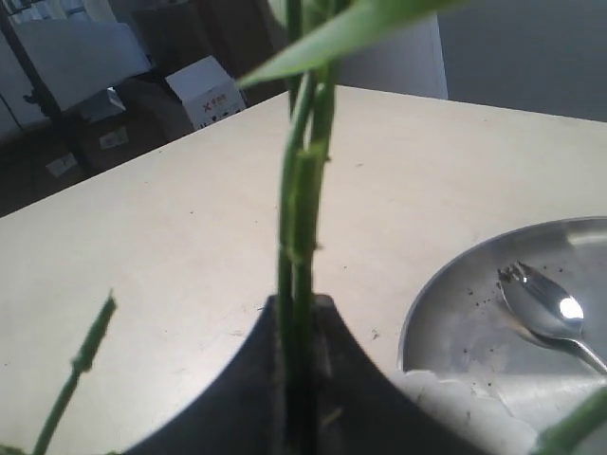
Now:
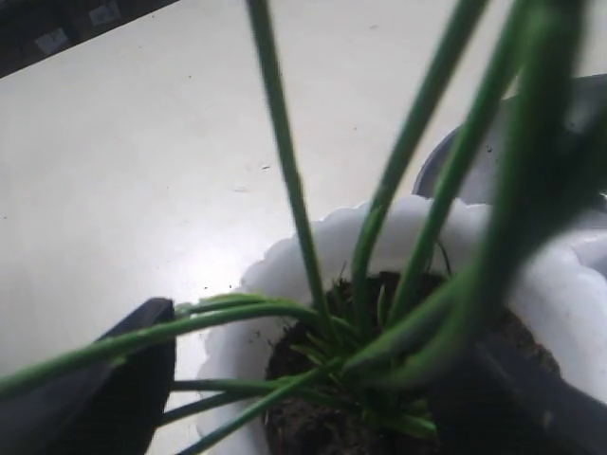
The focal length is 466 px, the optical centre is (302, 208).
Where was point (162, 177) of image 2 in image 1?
[161, 319]
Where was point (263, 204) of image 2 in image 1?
hidden
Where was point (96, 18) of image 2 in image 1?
[105, 143]
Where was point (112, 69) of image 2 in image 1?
[118, 204]
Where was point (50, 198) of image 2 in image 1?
[50, 342]
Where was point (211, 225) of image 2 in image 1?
[206, 373]
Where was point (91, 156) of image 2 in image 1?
[93, 296]
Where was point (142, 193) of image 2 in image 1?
[140, 337]
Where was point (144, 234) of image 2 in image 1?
[140, 383]
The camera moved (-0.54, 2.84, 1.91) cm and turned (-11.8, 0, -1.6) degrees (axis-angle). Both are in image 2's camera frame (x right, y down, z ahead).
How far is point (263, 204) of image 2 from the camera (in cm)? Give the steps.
Same point in image 1: hidden, so can't triangulate
Depth by eye ≈ 29.0 cm
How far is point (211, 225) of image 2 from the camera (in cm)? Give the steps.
Same point in image 1: (206, 373)
Lens distortion: small
Without the rotation = (206, 373) rotated by (11.8, 0, 1.6) degrees = (208, 268)
Shift in y = 268 - 225 = 43 px
Pixels from centre = 268 - 208 = 60 px
Depth = (focal length * move down - pixels from centre * move ahead) / shift = (466 * 2.84 - 60 * 1.91) / 43 = (1323.44 - 114.6) / 43 = 1208.84 / 43 = 28.1 cm
